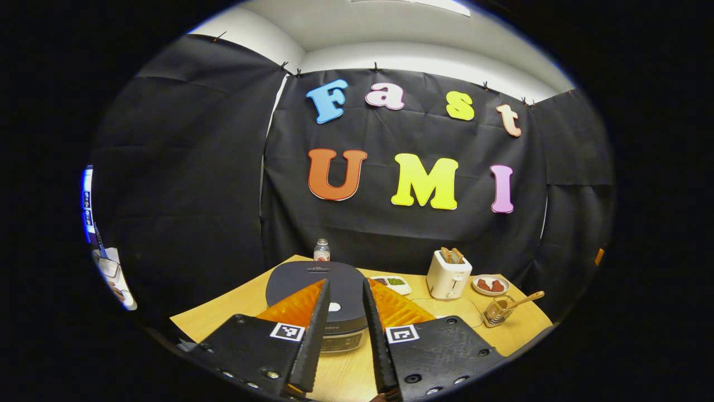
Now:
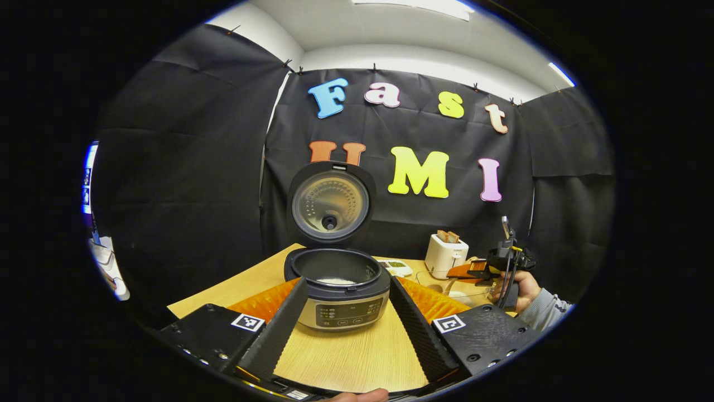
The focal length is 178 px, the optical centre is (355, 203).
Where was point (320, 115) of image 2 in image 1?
[319, 120]
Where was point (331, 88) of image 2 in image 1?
[330, 91]
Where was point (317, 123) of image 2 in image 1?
[316, 129]
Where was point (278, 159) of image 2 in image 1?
[277, 168]
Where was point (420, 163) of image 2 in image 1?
[427, 171]
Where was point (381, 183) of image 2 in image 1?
[384, 194]
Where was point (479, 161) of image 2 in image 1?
[492, 168]
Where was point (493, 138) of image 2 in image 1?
[506, 142]
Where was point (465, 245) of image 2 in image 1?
[468, 266]
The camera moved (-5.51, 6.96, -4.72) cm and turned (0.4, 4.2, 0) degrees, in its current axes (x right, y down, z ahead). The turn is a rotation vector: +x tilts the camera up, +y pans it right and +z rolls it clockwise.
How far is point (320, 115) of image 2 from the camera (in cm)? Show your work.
Match in image 1: (319, 120)
Lens distortion: too large to triangulate
Depth ≈ 88.9 cm
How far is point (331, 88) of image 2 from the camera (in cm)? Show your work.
Match in image 1: (330, 91)
Lens distortion: too large to triangulate
Depth ≈ 88.8 cm
